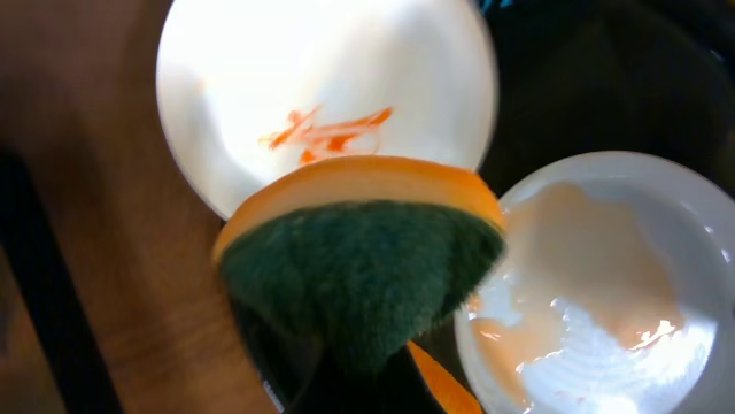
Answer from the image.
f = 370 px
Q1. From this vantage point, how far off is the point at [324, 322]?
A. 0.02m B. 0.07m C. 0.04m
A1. B

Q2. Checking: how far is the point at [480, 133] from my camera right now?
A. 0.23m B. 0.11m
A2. A

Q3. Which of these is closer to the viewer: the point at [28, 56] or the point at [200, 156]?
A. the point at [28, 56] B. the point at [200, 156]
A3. B

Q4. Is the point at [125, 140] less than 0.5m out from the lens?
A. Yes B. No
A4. A

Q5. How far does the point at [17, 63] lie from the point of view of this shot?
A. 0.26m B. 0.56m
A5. A

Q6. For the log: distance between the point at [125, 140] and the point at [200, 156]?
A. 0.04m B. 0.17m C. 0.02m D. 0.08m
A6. D

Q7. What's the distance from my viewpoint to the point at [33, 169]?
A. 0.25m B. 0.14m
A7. A

